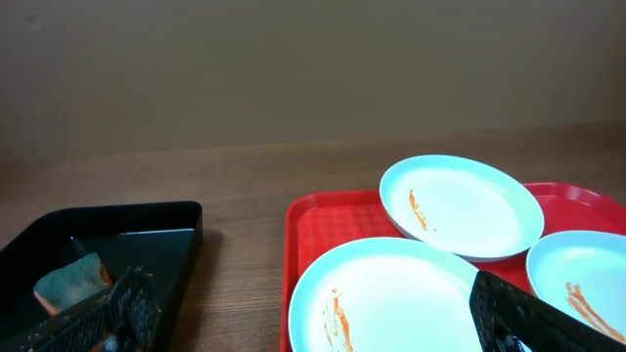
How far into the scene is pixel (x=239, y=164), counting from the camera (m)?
About 0.541 meters.

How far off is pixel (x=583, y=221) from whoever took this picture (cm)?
Depth: 38.1 centimeters.

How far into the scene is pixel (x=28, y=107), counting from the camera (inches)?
Pixel (x=28, y=107) sits about 21.4 inches away.

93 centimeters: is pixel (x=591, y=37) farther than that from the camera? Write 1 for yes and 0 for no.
0

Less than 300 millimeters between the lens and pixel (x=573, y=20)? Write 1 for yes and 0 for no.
0

